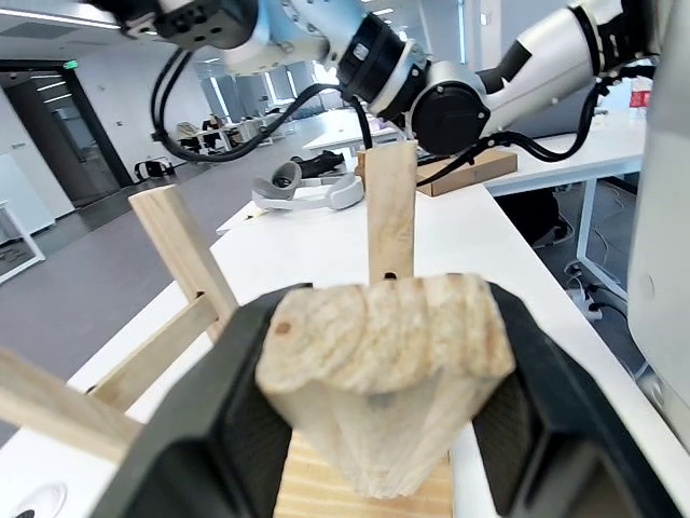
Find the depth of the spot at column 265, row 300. 74mm
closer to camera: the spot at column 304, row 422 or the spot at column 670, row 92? the spot at column 304, row 422
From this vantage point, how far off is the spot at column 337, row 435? 72mm
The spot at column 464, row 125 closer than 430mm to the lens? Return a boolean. true
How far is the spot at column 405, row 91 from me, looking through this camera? 311mm
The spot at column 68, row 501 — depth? 292mm
